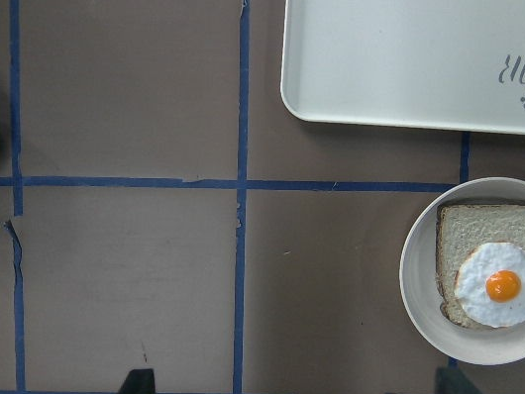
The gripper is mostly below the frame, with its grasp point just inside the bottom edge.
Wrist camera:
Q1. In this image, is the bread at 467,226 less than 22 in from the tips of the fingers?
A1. Yes

